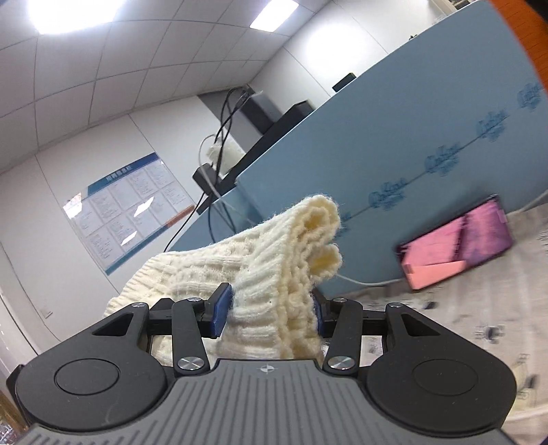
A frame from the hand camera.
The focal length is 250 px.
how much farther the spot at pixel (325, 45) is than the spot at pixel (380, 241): 278 centimeters
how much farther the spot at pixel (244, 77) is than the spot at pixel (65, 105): 221 centimeters
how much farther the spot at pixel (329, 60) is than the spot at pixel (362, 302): 286 centimeters
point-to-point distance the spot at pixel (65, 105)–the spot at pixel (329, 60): 355 centimeters
